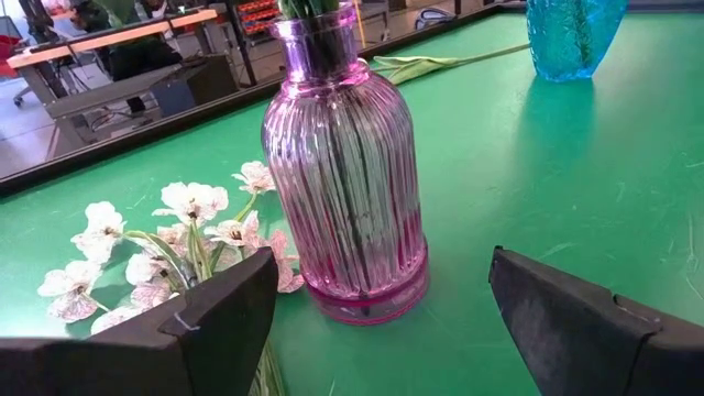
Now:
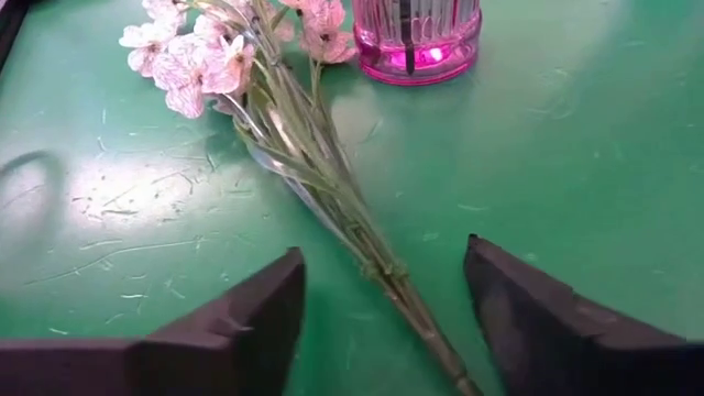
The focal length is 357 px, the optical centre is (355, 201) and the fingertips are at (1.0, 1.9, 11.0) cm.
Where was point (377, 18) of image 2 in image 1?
[327, 268]
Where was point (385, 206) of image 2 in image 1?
out of view
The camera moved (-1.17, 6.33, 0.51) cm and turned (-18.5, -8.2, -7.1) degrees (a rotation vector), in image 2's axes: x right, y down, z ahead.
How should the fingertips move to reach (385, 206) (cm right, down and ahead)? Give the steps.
Match in image 1: out of view, so can't triangulate
Depth ~ 12.8 cm
Right of the camera = (x - centre x) * depth / focal length = (385 - 355) * 12.8 / 357 = 1.1 cm
Down from the camera = (y - centre y) * depth / focal length = (206 - 201) * 12.8 / 357 = 0.2 cm
Offset = (right, down, depth) - fingertips = (1.1, 0.2, 12.8) - (1.0, 1.9, 11.0) = (0.1, -1.7, 1.8) cm
If I closed now, would that point be between the fingertips? no
